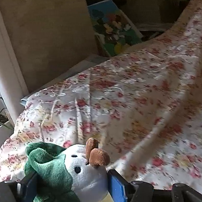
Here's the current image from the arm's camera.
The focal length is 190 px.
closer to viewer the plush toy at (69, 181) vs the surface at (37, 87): plush toy at (69, 181)
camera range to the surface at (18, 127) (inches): 18.5
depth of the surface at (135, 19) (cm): 115.0
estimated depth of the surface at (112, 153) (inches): 15.5
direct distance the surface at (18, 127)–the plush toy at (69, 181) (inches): 15.8
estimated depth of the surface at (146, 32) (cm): 99.3
